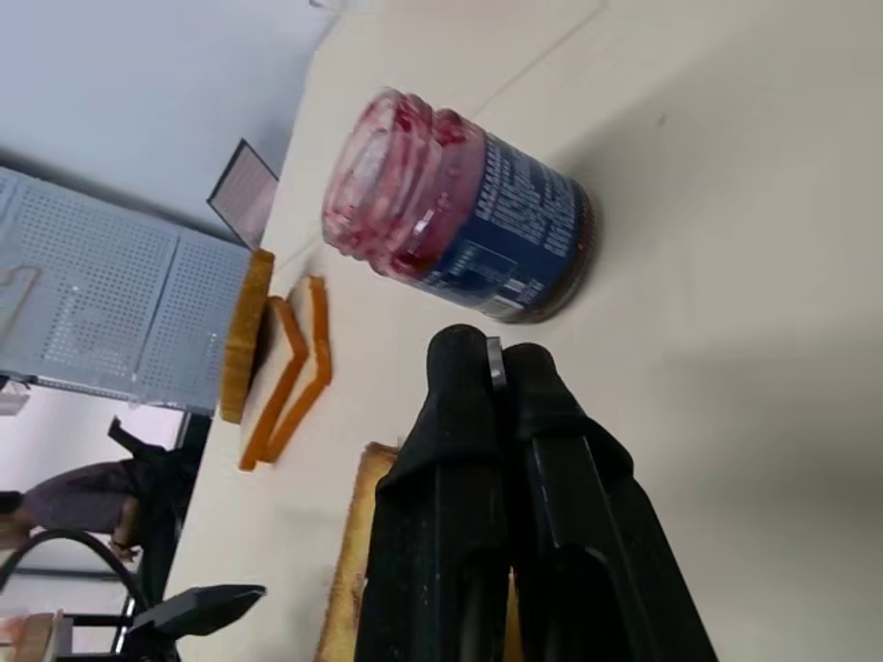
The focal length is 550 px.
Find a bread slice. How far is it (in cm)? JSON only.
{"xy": [280, 359], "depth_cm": 38.4}
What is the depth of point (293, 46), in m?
0.803
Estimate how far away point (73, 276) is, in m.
1.301
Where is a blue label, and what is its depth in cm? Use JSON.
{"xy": [513, 248], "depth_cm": 16.5}
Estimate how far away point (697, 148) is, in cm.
16.6
